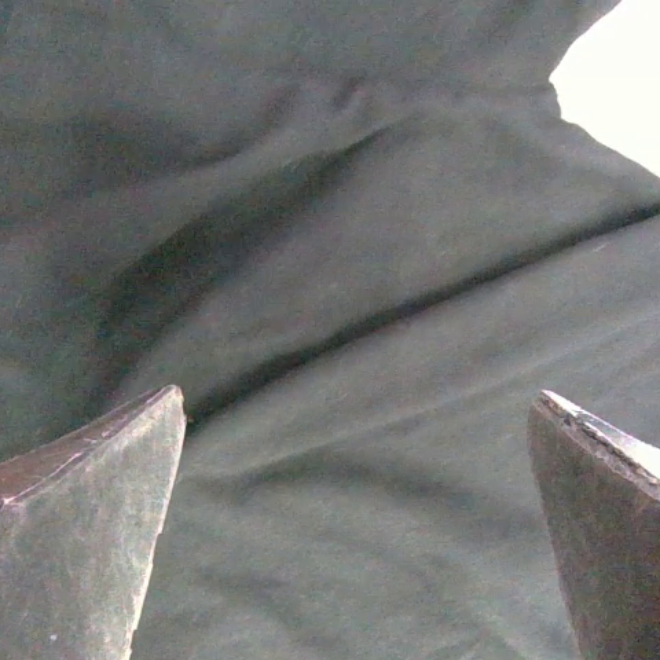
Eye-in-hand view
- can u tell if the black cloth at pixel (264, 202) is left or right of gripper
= left
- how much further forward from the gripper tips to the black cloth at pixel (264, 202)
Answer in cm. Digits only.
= 7.0
